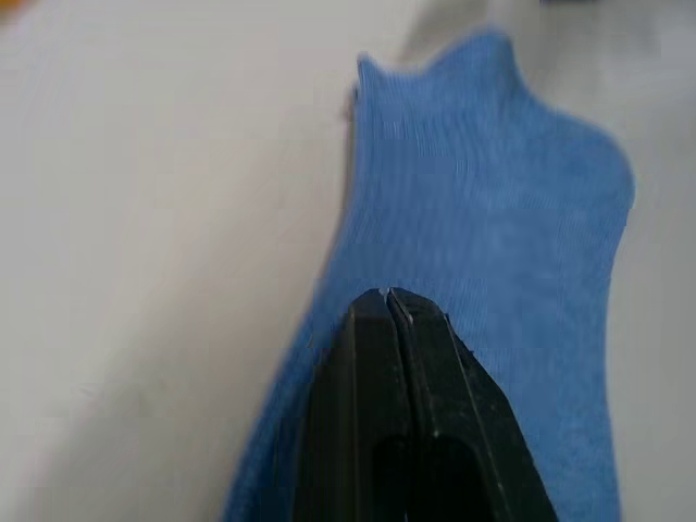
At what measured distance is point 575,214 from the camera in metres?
0.130

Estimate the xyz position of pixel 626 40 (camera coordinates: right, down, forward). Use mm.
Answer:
(137, -107, 206)

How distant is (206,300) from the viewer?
0.112 metres

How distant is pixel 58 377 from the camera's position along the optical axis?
0.326 ft

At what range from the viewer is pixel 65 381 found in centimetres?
9.9

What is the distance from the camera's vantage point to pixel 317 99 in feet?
0.522

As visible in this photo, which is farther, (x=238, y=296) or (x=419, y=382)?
(x=238, y=296)

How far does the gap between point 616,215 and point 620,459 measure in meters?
0.074

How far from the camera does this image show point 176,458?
9.1cm

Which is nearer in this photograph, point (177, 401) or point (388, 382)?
point (388, 382)

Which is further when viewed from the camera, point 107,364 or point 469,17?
point 469,17

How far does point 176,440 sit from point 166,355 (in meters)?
0.021

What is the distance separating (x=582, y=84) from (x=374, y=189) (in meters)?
0.125

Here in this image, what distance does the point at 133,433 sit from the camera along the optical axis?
0.094m

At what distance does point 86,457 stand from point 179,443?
0.065ft

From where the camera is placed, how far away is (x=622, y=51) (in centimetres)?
20.1

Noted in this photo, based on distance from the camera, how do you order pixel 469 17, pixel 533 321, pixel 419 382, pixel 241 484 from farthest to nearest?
pixel 469 17
pixel 533 321
pixel 241 484
pixel 419 382

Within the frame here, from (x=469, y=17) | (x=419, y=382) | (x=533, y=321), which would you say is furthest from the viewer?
(x=469, y=17)

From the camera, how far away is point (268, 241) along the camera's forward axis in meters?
0.122

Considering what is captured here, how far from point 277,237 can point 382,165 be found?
3.8 centimetres

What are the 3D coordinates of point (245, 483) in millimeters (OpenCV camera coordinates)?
(-21, 45, 86)

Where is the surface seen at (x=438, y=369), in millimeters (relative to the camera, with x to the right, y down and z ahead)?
(14, 16, 64)

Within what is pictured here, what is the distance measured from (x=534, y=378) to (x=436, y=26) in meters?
0.168
